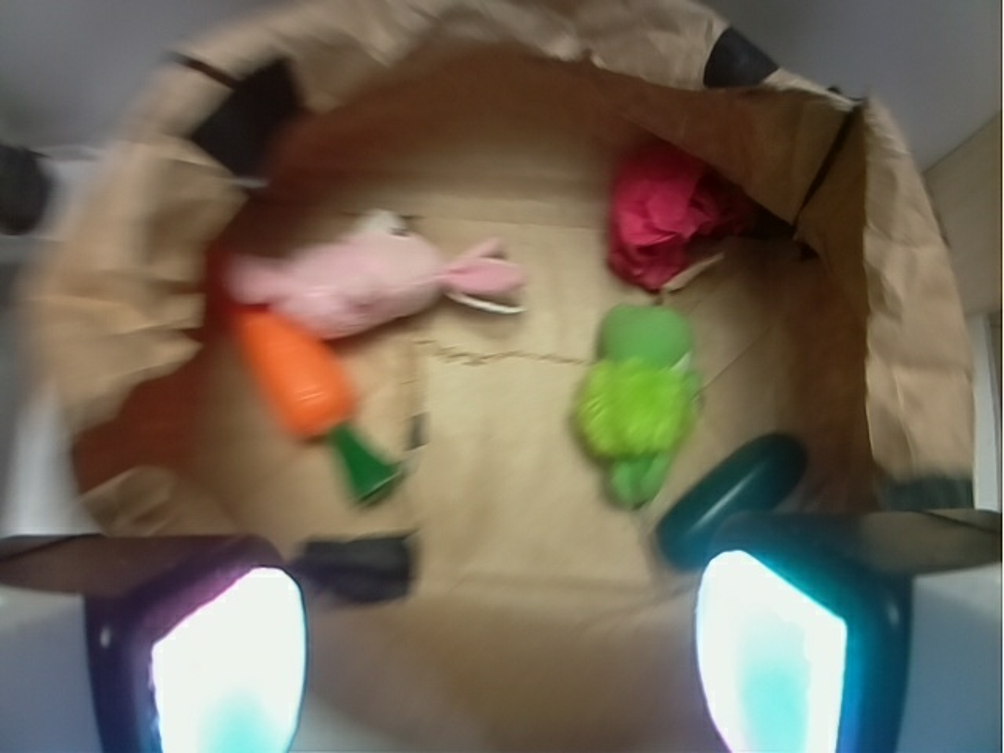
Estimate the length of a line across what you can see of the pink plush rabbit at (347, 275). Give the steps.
True span ≈ 10.7 cm
Opposite edges: (234, 298), (499, 246)
Apparent span = √((499 − 234)² + (298 − 246)²) = 270 px
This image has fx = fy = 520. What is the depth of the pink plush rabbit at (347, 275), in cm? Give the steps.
Distance from the camera = focal length × true span ÷ apparent span = 520 × 10.7 ÷ 270 = 20.6 cm
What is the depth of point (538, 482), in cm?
21.3
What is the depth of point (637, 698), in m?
0.196
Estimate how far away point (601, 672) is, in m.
0.199
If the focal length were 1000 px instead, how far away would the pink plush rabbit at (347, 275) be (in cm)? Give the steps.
Distance from the camera = focal length × true span ÷ apparent span = 1000 × 10.7 ÷ 270 = 39.6 cm
